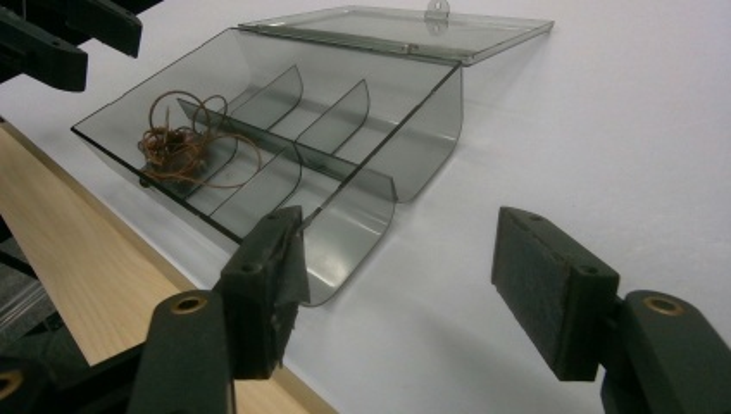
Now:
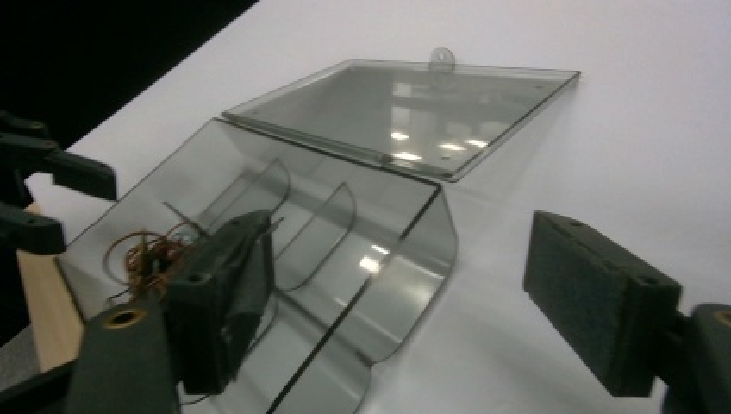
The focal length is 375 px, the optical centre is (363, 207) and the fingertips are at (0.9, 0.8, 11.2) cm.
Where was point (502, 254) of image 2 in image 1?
[495, 139]
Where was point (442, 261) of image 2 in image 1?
[448, 136]
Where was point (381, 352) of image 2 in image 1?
[403, 194]
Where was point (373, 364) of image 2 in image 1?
[396, 203]
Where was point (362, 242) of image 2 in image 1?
[373, 133]
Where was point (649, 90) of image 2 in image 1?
[605, 38]
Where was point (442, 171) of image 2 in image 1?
[463, 51]
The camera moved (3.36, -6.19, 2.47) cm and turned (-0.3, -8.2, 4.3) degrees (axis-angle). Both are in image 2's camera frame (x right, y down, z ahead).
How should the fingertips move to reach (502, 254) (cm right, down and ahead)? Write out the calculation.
In image 1: (495, 139)
Lens distortion: small
Without the rotation = (495, 139) rotated by (0.3, 8.2, -4.3) degrees = (553, 120)
Disparity in y = 120 - 254 = -134 px
Pixels from centre = 120 - 207 = -87 px
Depth = (focal length * move down - pixels from centre * move ahead) / disparity = (375 * (-6.19) - (-87) * 2.47) / (-134) = (-2321.25 - (-214.89)) / (-134) = -2106.36 / (-134) = 15.7 cm
Right of the camera = (x - centre x) * depth / focal length = (502 - 363) * 15.7 / 375 = 5.8 cm
Down from the camera = (y - centre y) * depth / focal length = (254 - 207) * 15.7 / 375 = 2.0 cm
From the fingertips = (right, down, depth) - fingertips = (5.8, 2.0, 15.7) - (0.9, 0.8, 11.2) = (4.9, 1.2, 4.5) cm
Between the fingers? no
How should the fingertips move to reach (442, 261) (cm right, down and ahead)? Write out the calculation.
In image 1: (448, 136)
Lens distortion: small
Without the rotation = (448, 136) rotated by (0.3, 8.2, -4.3) degrees = (501, 122)
Disparity in y = 122 - 261 = -139 px
Pixels from centre = 122 - 207 = -85 px
Depth = (focal length * move down - pixels from centre * move ahead) / disparity = (375 * (-6.19) - (-85) * 2.47) / (-139) = (-2321.25 - (-209.95)) / (-139) = -2111.3 / (-139) = 15.2 cm
Right of the camera = (x - centre x) * depth / focal length = (442 - 363) * 15.2 / 375 = 3.2 cm
Down from the camera = (y - centre y) * depth / focal length = (261 - 207) * 15.2 / 375 = 2.2 cm
From the fingertips = (right, down, depth) - fingertips = (3.2, 2.2, 15.2) - (0.9, 0.8, 11.2) = (2.3, 1.4, 4.0) cm
Between the fingers? no
